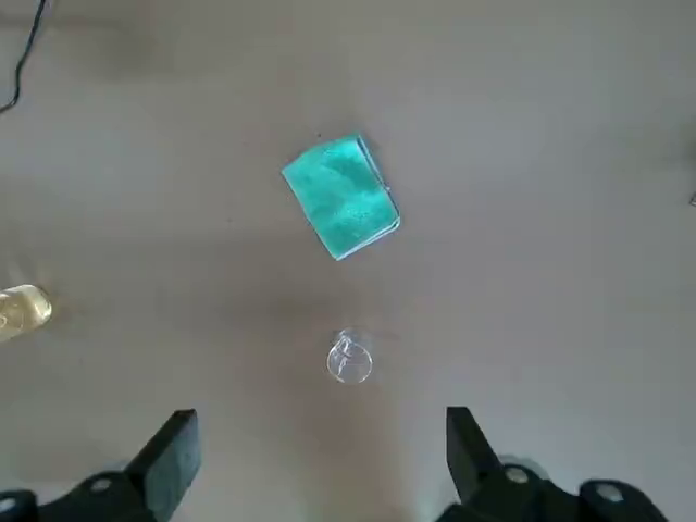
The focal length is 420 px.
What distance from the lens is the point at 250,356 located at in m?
0.646

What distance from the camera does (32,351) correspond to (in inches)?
26.68

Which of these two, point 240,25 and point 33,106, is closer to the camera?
point 240,25

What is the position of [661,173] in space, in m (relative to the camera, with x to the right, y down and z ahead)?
(0.407, -0.117, 0.545)

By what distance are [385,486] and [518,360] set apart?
0.956 ft

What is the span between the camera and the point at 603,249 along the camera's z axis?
0.570 m

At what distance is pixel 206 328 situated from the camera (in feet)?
2.112

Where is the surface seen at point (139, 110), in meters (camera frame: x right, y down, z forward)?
(-0.295, -0.215, 0.589)

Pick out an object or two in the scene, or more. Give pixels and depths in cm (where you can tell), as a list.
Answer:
- small clear glass (349, 357)
- folded green cloth (339, 197): 57.2 cm

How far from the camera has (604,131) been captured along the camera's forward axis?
54.1 centimetres

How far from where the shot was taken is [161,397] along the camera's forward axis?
0.673m

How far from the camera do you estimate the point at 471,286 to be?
1.956 feet

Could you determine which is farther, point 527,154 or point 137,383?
point 137,383

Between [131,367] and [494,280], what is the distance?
0.575 meters

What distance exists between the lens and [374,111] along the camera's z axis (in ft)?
1.842

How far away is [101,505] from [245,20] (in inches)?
23.73

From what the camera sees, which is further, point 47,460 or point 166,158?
point 47,460

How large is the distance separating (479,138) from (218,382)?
1.727 feet
